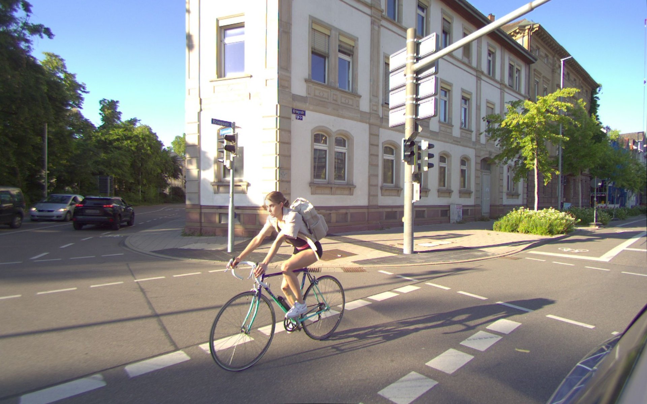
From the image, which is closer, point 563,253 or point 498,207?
point 563,253

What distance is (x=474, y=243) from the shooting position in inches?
440

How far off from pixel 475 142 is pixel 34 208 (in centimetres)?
2603

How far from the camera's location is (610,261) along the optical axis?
843cm

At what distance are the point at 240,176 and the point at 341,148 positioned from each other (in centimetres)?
415

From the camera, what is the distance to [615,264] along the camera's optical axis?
26.3 ft

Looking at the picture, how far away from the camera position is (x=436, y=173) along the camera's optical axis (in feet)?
59.1

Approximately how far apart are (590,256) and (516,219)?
6542 millimetres

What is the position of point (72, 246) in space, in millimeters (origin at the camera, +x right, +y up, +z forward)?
(-7531, -1426, 10226)

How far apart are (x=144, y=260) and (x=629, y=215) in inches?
1442

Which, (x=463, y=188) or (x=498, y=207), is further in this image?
(x=498, y=207)

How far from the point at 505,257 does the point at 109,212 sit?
15.7 meters

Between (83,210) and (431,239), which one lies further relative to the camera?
(83,210)

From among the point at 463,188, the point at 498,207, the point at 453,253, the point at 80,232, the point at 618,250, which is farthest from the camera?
the point at 498,207

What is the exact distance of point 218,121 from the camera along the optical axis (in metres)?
8.96

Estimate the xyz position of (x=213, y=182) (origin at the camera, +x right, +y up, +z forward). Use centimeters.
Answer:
(-382, 56, 1212)

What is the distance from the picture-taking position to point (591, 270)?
7.41m

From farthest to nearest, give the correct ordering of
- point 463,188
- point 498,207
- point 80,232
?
point 498,207, point 463,188, point 80,232

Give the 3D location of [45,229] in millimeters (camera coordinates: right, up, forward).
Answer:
(-11974, -1317, 14620)

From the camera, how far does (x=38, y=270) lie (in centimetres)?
680

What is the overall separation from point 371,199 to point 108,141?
47350 mm

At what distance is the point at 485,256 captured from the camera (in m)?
9.21

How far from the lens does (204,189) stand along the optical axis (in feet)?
40.7
